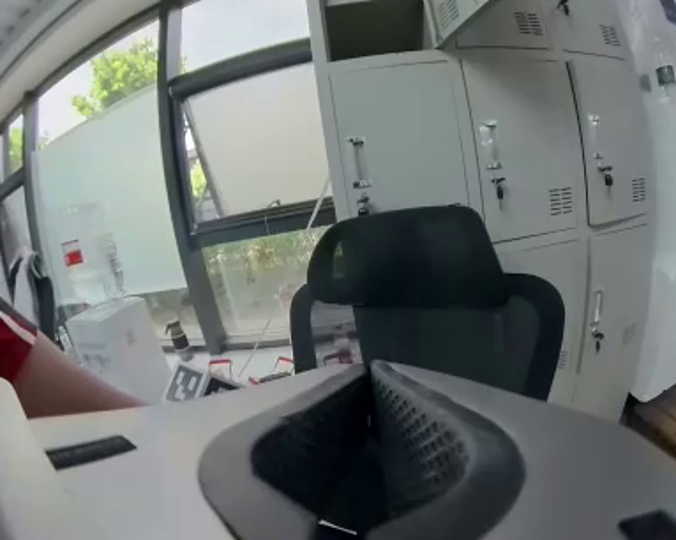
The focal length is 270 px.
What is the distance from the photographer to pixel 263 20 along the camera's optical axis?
1.088 metres

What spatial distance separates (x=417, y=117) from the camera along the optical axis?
0.482 metres

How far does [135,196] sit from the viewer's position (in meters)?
1.386

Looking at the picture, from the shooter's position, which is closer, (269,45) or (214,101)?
(269,45)

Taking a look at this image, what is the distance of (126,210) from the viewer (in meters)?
1.420

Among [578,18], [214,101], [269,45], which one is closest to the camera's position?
[578,18]

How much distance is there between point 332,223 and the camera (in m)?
1.307

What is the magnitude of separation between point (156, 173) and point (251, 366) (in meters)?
1.178

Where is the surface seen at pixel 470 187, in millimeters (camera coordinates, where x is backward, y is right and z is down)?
(-508, 282, -171)

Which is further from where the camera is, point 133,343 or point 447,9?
point 133,343

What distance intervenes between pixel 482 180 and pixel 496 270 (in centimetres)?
25.5

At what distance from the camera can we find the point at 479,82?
441mm

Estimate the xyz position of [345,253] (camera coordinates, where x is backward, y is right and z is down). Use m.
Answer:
(-0.498, 0.013, -0.031)

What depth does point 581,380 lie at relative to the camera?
0.611 m

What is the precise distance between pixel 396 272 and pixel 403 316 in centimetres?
8.9

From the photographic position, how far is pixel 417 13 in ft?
1.625

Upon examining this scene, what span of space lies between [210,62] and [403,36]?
1.189m

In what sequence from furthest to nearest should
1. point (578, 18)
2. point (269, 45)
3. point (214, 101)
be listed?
point (214, 101) → point (269, 45) → point (578, 18)

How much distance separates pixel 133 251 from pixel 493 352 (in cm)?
189.7

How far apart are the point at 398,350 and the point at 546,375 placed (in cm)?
26.4

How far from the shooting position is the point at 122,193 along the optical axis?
1393 mm

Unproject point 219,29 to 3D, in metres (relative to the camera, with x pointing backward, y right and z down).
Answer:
(-1.121, -0.727, -1.347)

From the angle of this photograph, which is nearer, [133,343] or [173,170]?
[133,343]
